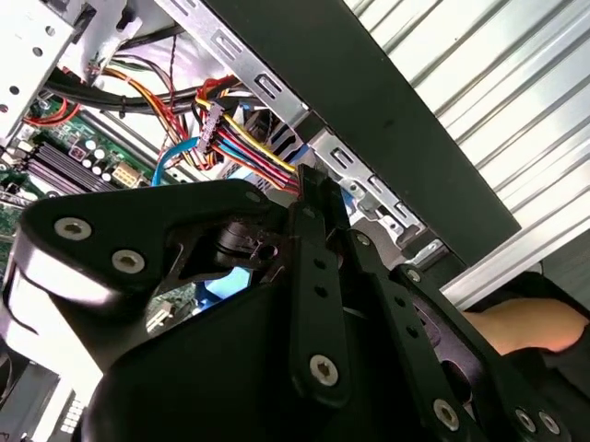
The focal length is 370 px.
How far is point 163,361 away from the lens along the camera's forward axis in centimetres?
6.0

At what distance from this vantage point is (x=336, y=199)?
14.8 centimetres

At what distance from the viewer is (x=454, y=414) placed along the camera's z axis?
0.223 feet

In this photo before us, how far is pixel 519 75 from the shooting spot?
334mm

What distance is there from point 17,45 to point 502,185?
0.42 meters

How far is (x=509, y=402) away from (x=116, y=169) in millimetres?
317

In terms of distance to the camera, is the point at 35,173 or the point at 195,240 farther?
the point at 35,173

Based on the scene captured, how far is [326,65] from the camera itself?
14.5 centimetres

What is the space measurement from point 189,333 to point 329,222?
7.9 centimetres

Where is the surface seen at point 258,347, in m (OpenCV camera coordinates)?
(-0.007, 0.025, 0.072)

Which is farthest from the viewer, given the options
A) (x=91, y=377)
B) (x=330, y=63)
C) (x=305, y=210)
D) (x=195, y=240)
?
(x=330, y=63)

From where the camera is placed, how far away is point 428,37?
0.31 metres

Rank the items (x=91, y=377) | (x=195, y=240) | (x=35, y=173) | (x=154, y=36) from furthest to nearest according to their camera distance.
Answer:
(x=35, y=173) > (x=154, y=36) > (x=195, y=240) > (x=91, y=377)

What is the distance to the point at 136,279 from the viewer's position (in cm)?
6.8

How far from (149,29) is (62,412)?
1.243 feet

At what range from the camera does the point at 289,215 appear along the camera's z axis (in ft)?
0.39

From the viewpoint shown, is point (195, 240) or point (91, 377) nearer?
point (91, 377)

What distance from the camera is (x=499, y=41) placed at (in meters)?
0.32

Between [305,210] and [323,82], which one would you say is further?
[323,82]

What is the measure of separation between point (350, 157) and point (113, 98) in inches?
6.98

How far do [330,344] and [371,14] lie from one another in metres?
0.30

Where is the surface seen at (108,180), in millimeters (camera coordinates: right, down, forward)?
(-161, -34, 315)

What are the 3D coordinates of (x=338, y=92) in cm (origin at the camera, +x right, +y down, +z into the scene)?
(1.9, -5.3, 15.1)
